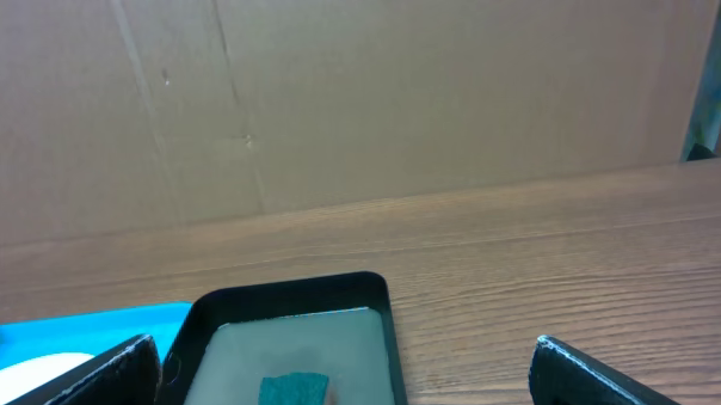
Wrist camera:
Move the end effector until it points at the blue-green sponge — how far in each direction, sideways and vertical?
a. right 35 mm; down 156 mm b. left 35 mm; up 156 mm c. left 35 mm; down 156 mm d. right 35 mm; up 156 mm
c

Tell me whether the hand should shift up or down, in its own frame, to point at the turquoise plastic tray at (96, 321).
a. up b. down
b

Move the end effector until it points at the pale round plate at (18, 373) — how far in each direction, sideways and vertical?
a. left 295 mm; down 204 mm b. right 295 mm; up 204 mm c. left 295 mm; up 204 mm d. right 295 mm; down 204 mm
a

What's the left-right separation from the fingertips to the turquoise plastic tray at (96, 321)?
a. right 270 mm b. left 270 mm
b

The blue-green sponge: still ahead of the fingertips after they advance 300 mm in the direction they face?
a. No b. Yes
a

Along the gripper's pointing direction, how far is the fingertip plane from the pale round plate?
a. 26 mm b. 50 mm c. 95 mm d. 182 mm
d

